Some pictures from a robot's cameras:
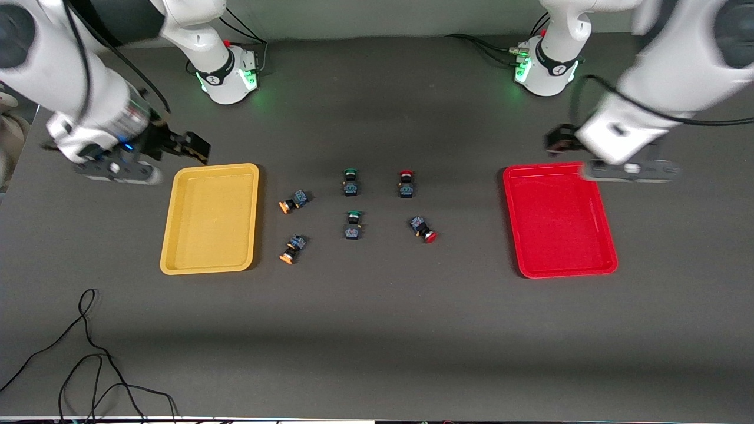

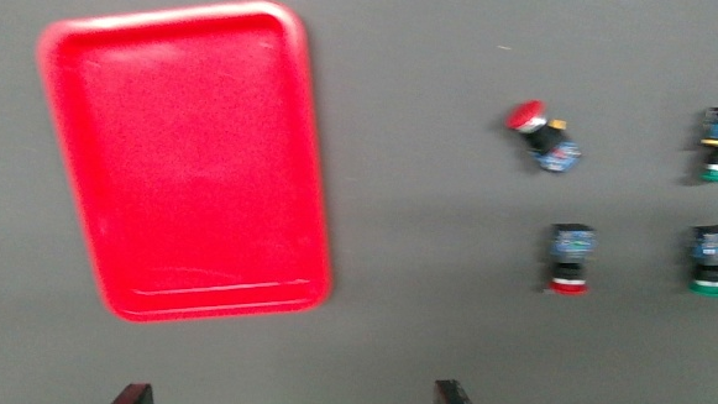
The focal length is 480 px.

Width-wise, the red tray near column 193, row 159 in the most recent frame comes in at 11 inches.
